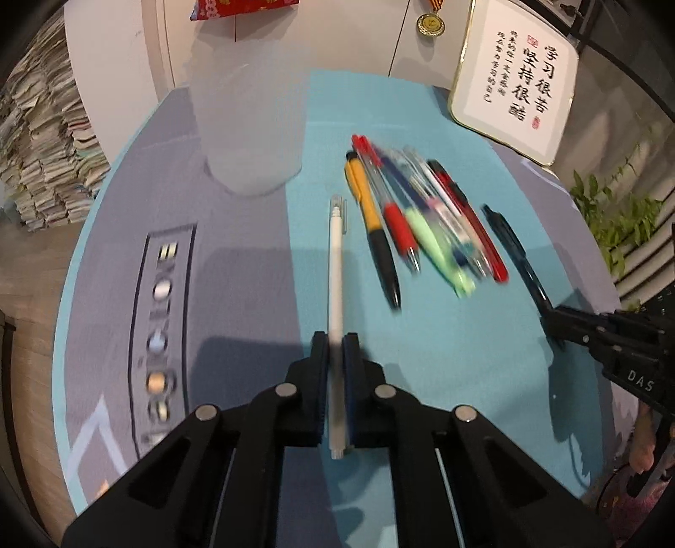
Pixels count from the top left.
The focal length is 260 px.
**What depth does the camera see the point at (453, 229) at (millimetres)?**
155 millimetres.

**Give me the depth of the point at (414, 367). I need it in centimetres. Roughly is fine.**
13 centimetres.

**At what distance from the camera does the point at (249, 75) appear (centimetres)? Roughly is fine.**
9 centimetres.

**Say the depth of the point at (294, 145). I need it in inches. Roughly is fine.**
6 inches.

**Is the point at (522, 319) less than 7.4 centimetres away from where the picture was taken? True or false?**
False.

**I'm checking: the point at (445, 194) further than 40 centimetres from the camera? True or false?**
False.

